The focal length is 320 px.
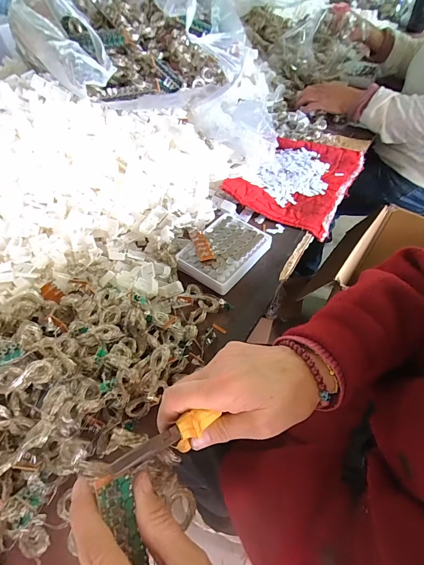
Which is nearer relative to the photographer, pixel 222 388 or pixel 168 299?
pixel 222 388

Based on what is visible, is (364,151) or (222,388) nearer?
(222,388)

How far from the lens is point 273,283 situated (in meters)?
0.49

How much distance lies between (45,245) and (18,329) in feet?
0.41

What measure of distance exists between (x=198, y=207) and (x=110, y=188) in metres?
0.15

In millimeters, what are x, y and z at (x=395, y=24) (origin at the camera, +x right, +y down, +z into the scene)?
(736, -1038, 1279)

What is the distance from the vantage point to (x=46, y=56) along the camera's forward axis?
0.49 m

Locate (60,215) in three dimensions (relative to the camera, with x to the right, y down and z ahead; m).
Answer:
(-0.228, -0.102, 0.480)

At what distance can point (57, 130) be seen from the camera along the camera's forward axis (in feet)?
1.68

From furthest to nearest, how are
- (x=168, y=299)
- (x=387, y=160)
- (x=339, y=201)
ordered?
1. (x=387, y=160)
2. (x=339, y=201)
3. (x=168, y=299)

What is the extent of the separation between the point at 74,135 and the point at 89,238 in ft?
0.62

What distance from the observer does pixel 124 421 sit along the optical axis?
355 millimetres

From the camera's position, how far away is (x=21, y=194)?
478 millimetres

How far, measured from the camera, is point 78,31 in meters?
0.57

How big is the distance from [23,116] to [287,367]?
1.775 feet

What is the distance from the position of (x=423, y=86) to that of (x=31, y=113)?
2.885 feet

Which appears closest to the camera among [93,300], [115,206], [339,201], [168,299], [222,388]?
[222,388]

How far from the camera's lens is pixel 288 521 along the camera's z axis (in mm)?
381

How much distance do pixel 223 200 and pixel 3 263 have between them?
1.191 feet

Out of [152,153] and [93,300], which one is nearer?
[93,300]

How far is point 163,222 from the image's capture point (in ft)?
1.75

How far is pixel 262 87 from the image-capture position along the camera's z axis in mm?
855

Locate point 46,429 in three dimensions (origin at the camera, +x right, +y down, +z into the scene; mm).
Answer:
(-161, 144, 311)
